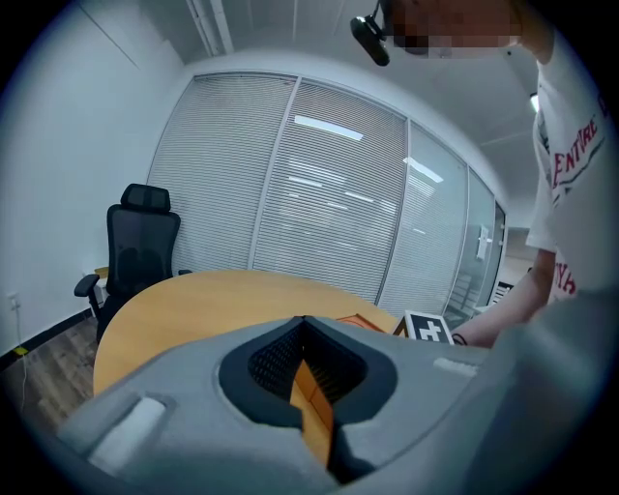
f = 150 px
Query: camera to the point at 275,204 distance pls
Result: The point at 275,204 is at a depth of 989 millimetres.
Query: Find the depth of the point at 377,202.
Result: Looking through the camera, the point at 377,202 is about 1088 millimetres away.
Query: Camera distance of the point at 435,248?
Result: The camera sees the point at 435,248 at a depth of 1226 millimetres.
